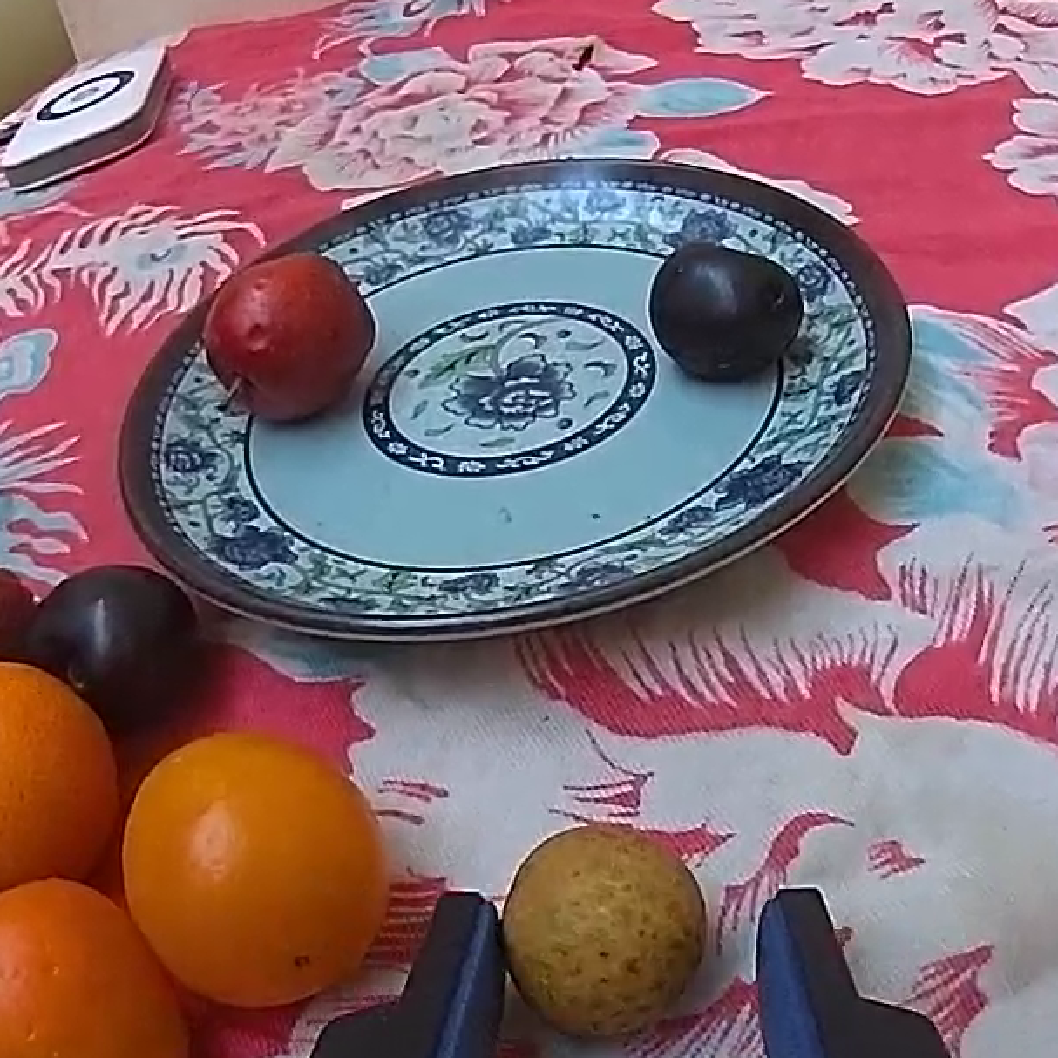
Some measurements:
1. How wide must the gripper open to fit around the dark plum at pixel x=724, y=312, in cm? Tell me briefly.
The breadth of the dark plum at pixel x=724, y=312 is about 2.8 cm.
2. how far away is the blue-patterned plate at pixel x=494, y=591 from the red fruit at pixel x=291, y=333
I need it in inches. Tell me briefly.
Straight-line distance, the red fruit at pixel x=291, y=333 to the blue-patterned plate at pixel x=494, y=591: 2.6 in.
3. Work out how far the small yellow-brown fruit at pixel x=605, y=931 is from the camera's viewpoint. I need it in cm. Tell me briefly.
The small yellow-brown fruit at pixel x=605, y=931 sits 11.3 cm from the camera.
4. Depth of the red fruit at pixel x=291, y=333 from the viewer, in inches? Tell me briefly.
The camera is separated from the red fruit at pixel x=291, y=333 by 7.1 in.
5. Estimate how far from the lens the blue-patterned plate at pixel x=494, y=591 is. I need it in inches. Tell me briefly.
The blue-patterned plate at pixel x=494, y=591 is at a depth of 6.3 in.
